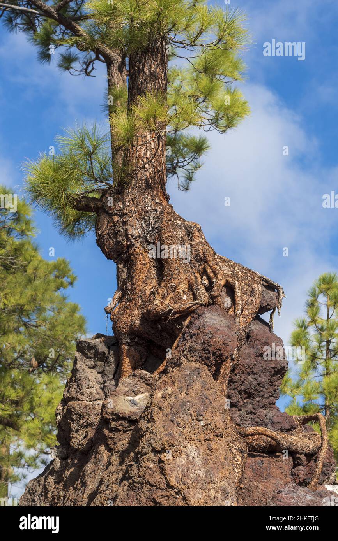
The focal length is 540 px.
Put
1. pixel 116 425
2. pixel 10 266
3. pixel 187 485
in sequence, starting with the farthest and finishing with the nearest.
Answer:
pixel 10 266, pixel 116 425, pixel 187 485

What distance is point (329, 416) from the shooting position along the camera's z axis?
8250mm

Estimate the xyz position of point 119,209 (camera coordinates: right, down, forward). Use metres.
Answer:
(-0.40, -0.50, 4.45)

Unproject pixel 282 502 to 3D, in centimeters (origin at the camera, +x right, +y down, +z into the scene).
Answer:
(66, 134, 312)

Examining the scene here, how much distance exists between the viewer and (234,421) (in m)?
4.00

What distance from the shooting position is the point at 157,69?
4.78 m

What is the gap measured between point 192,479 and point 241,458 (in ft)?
1.59

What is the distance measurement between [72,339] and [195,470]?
7115mm

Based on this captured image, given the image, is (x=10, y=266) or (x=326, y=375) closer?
(x=326, y=375)

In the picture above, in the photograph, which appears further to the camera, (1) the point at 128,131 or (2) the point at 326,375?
(2) the point at 326,375

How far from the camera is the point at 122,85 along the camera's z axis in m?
5.93

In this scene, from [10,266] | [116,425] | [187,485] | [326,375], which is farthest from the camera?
[10,266]

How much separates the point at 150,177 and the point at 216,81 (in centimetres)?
188

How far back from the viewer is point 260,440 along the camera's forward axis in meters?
3.74

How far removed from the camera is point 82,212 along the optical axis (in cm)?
524

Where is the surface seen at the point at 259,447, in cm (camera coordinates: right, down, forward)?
(62, 122, 373)

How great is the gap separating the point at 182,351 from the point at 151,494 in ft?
3.19

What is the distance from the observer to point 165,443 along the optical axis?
3.06 metres

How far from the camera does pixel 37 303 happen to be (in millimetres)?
9875

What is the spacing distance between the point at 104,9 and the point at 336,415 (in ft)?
21.6

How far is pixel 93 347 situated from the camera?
14.5ft

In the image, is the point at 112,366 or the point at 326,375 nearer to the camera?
the point at 112,366

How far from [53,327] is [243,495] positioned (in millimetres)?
6846
